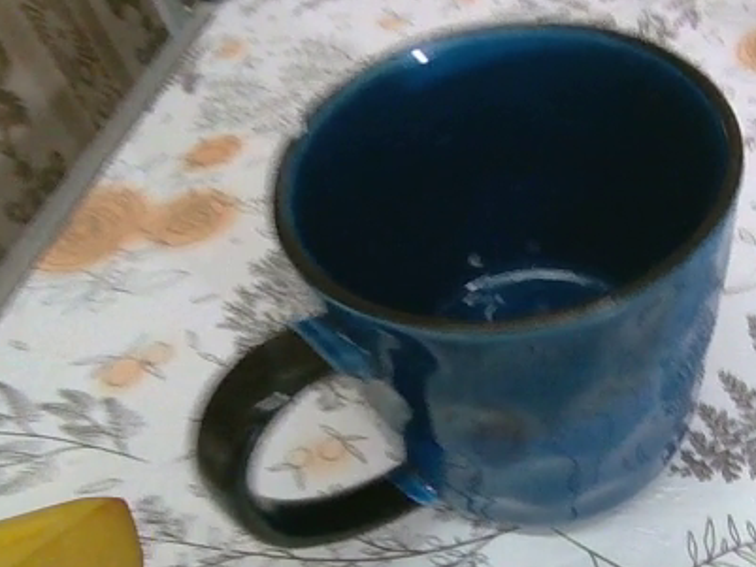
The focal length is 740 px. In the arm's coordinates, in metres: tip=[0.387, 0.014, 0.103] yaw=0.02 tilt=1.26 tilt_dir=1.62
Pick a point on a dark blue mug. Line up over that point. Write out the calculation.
Dark blue mug: at (511, 277)
Where the gripper would land: below the image
Offset right in the image ≈ -0.003 m
Offset up in the image ≈ 0.106 m
Image right, in the arm's axes = (cos(yaw), sin(yaw)) = (cos(0.02), sin(0.02)) = (1.000, 0.020)
Image up, in the arm's axes = (-sin(yaw), cos(yaw)) = (-0.020, 1.000)
Move = offset right · image right + offset up · image up = -0.003 · (1.000, 0.020) + 0.106 · (-0.020, 1.000) = (-0.005, 0.106) m
Target = tip + move = (0.387, 0.014) + (-0.005, 0.106) = (0.382, 0.120) m
Distance to move = √((-0.005)² + 0.106²) = 0.106 m
Lined up before the move (within 0.02 m)? 0.106 ≥ 0.02, so no
